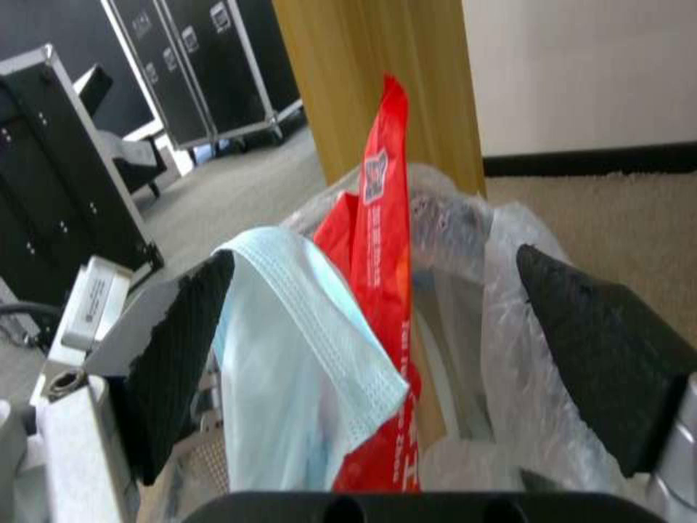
<question>whether the surface at <96, 83> is farther from the viewer than the surface at <528, 116>
Yes or no?</question>
<answer>yes</answer>
<question>Tell me which of the surface at <622, 144> and the surface at <1, 186> sits nearer to the lens.</question>
<answer>the surface at <622, 144></answer>
<question>Find the distance between the surface at <619, 203> and the camera. Measure in cm.</question>
<answer>about 76.5 cm</answer>
<question>Work out how far the surface at <516, 25> is from the camera's viewpoint. Measure in cm.</question>
<answer>about 85.4 cm</answer>
<question>From the camera, how far is the surface at <104, 218>? Measure in cm.</question>
<answer>about 139.6 cm</answer>
<question>Next, the distance between the surface at <104, 218> and the surface at <528, 116>. Measure in cm.</question>
<answer>about 153.5 cm</answer>
